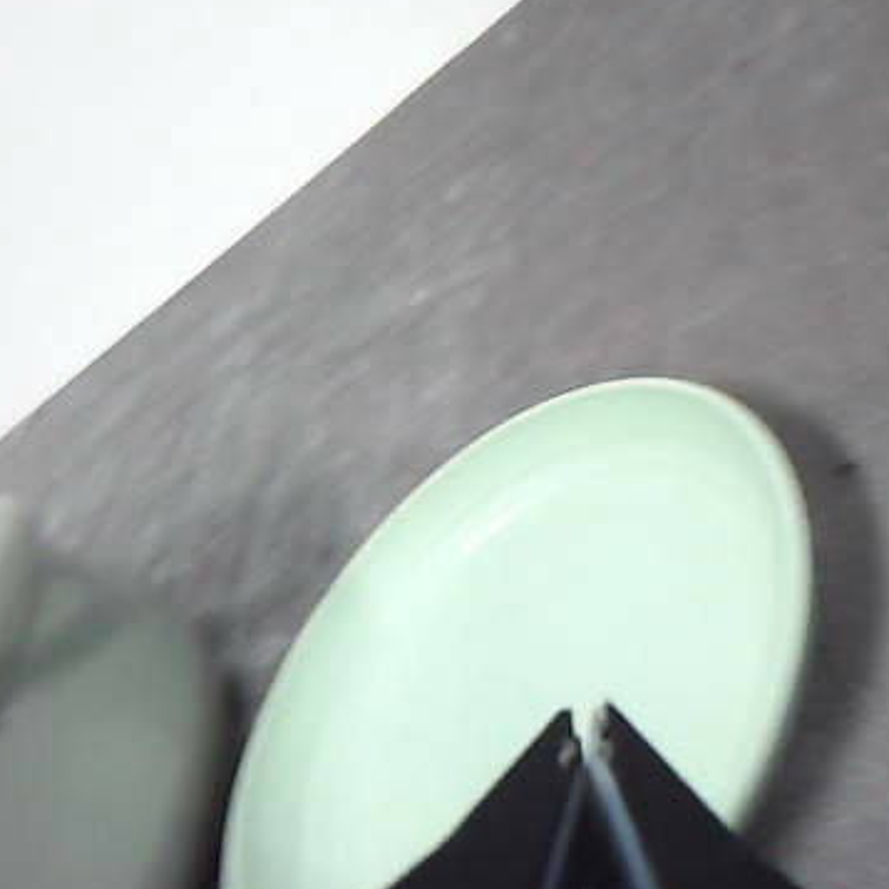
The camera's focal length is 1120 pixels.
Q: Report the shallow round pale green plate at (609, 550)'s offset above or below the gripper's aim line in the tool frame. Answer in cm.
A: down 5.6 centimetres
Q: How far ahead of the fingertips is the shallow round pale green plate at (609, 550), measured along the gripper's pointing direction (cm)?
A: 19.2 centimetres
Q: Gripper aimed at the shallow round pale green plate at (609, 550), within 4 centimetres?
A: no
